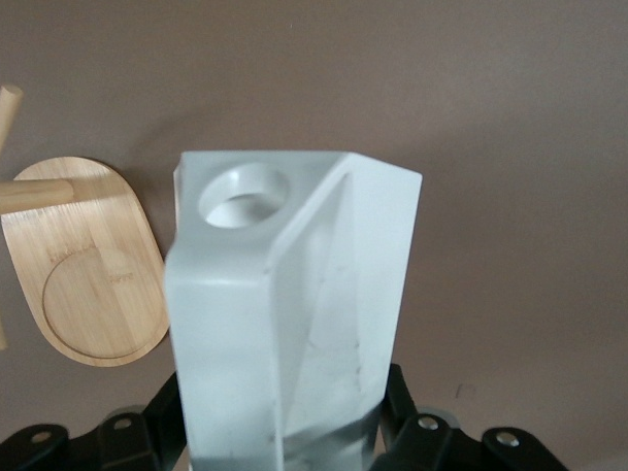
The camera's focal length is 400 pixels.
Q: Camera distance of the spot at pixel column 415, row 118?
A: 43.1 cm.
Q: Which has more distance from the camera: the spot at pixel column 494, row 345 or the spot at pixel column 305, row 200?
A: The spot at pixel column 494, row 345.
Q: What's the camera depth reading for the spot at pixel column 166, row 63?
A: 38.9 cm.
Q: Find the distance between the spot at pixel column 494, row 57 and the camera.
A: 43.3 cm.
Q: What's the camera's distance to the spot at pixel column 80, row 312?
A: 40.7 cm.
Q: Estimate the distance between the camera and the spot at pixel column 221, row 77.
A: 39.8 cm.
